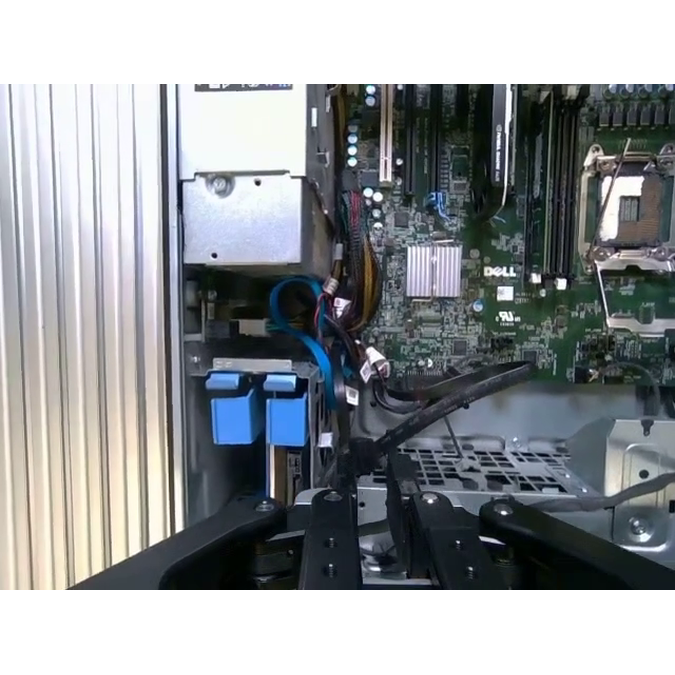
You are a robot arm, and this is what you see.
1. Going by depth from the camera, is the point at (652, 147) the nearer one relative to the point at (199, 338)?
Nope.
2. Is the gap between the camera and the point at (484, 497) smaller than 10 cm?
Nope.
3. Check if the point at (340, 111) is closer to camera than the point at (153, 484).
Yep.
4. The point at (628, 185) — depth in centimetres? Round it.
About 33 cm.
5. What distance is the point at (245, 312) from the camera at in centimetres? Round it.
About 28 cm.
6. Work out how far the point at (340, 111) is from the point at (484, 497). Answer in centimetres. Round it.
About 30 cm.
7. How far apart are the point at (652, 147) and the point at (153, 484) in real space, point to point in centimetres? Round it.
About 52 cm.
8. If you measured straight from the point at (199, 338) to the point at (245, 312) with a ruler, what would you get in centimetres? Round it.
About 5 cm.
